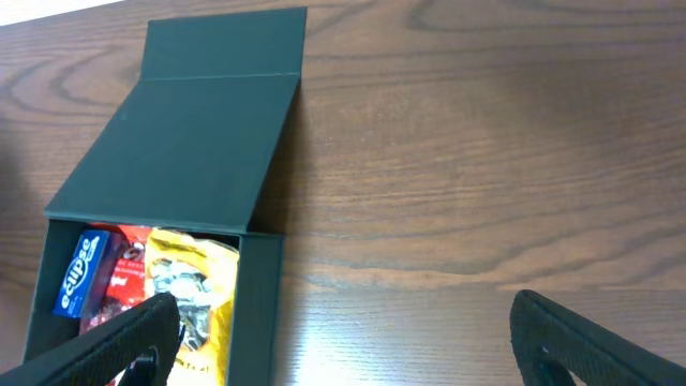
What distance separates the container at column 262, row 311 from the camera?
30.0 centimeters.
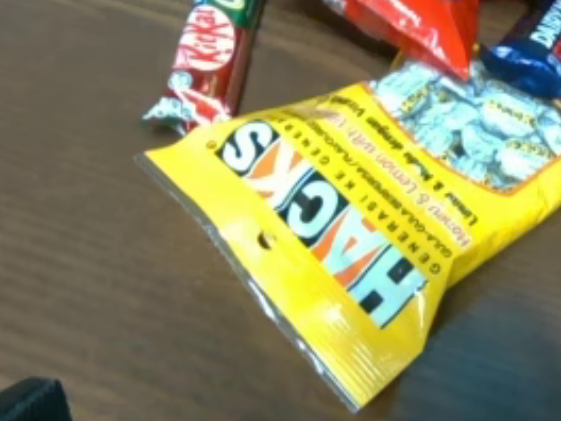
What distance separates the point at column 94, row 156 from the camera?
28.0 centimeters.
